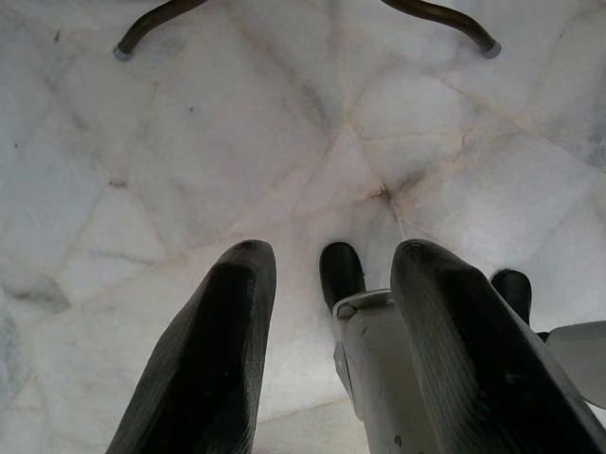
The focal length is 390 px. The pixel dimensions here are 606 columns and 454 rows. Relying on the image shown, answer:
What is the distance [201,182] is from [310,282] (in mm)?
261

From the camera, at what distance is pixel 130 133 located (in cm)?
68.8

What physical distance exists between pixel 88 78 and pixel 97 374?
1.759 ft

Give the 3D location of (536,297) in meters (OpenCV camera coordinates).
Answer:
(0.397, 0.122, 0.666)

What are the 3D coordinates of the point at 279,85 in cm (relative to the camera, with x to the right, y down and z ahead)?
(-4.9, -25.0, 67.8)

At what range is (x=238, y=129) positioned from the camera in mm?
679

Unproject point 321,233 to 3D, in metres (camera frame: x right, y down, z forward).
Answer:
(0.024, 0.010, 0.672)

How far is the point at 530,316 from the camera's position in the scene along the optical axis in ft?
2.188

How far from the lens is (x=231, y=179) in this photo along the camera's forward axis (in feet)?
2.226

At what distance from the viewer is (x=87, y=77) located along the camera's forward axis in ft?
2.274

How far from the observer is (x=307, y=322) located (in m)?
0.672

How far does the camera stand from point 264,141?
677 mm

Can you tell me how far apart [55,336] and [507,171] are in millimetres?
860

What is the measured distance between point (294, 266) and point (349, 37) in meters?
0.414

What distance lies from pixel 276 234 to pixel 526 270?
0.438 metres

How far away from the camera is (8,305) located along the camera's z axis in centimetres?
69.8

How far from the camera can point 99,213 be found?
69.1 cm

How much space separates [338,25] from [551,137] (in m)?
0.421
